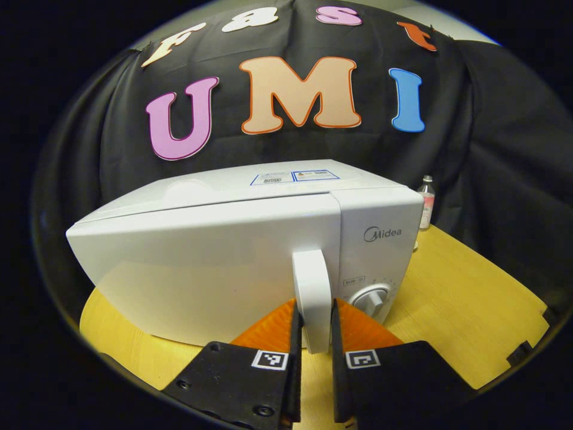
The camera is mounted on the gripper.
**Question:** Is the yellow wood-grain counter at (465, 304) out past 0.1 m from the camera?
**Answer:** yes

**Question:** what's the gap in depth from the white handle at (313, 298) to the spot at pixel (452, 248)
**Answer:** 0.266 m

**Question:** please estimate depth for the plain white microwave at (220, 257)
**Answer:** 0.123 m

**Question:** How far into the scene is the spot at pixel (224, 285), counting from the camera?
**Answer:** 0.134 m

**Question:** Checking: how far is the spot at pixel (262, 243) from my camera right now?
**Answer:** 0.120 m

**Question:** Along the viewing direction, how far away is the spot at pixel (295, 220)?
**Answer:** 0.115 m

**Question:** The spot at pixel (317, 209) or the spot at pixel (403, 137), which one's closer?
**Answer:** the spot at pixel (317, 209)

